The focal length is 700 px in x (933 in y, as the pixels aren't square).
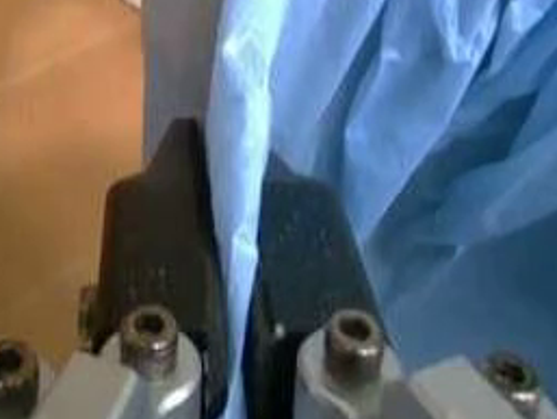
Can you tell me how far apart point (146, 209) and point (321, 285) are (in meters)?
0.029

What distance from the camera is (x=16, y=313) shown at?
0.450 m

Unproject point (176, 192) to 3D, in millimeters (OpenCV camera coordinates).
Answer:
(-17, -2, 115)

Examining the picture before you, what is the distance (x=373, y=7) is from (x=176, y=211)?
8.1cm

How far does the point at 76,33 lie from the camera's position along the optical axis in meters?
0.579

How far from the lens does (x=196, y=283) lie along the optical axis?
0.100m

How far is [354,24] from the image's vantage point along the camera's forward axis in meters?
0.174

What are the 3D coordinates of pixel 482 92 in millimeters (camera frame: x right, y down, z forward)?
(55, -24, 207)

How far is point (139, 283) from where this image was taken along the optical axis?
0.323 ft

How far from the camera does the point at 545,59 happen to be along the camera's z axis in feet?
0.675

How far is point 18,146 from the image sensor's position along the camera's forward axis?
510 millimetres

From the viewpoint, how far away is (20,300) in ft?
1.494

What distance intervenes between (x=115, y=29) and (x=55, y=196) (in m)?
0.147

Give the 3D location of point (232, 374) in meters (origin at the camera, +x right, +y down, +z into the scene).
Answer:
(-0.007, 0.018, 0.105)

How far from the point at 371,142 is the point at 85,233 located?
1.103 ft

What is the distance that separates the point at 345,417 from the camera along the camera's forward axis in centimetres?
8.9
